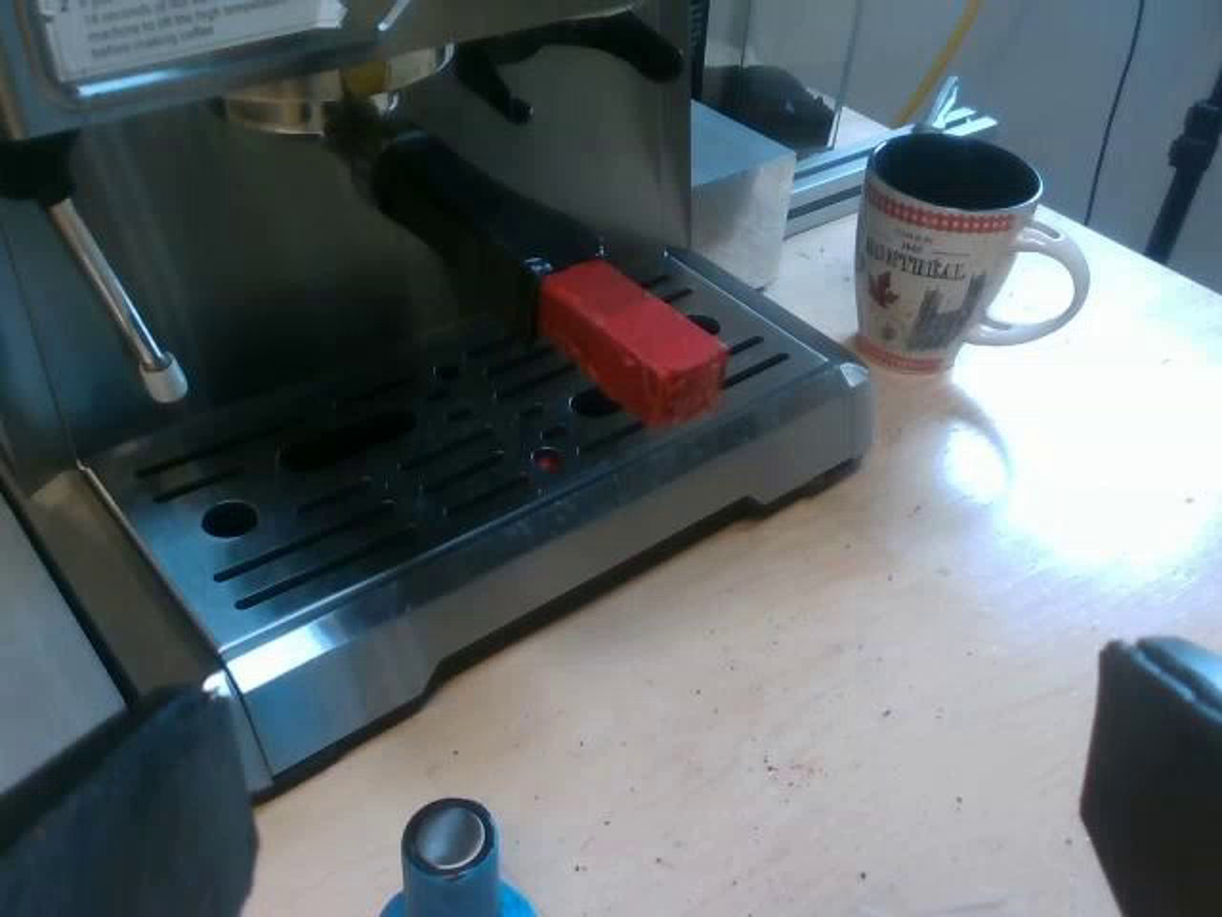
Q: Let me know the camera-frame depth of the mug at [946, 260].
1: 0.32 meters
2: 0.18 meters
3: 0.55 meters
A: 3
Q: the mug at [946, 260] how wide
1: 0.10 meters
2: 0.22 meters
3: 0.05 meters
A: 1
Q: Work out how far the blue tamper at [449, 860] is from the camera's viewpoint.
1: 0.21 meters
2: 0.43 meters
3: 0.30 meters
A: 3
